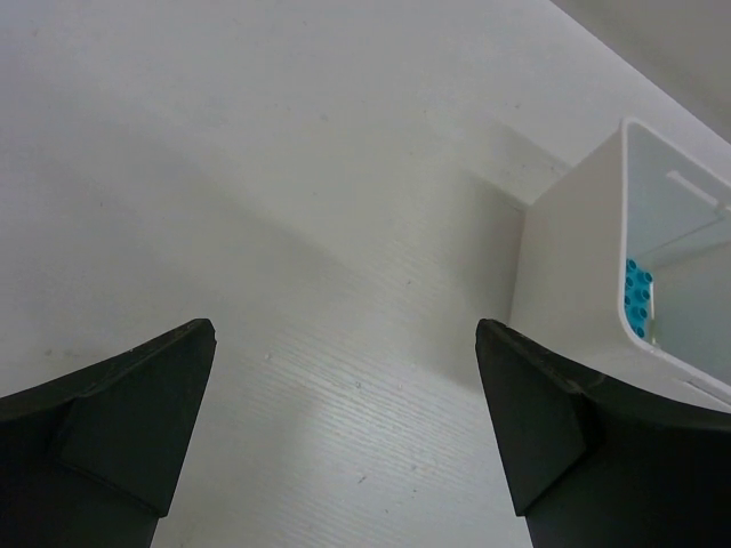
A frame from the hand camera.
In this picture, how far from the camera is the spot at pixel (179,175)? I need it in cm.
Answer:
Close to 23 cm.
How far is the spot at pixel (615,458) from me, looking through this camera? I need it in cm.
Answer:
That's 7 cm.
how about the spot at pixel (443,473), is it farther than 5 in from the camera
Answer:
yes
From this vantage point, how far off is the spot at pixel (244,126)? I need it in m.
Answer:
The camera is 0.25 m from the spot at pixel (244,126).
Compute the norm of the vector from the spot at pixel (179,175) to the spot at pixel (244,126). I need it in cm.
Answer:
The distance is about 5 cm.
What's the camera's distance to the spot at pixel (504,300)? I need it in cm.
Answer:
It's 29 cm away.
